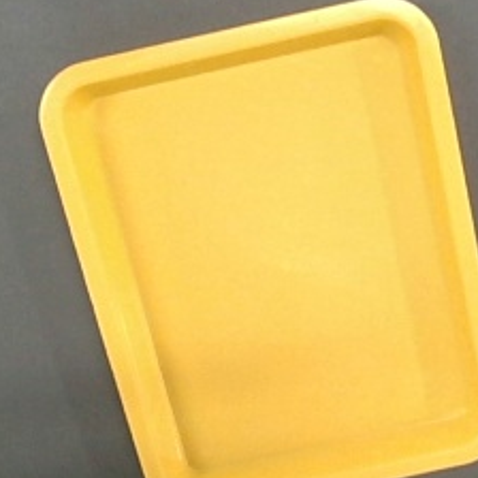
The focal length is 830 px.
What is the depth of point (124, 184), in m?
0.574
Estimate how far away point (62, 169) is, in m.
0.542
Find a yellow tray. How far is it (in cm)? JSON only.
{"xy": [267, 255], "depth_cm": 58.9}
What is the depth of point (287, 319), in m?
0.600
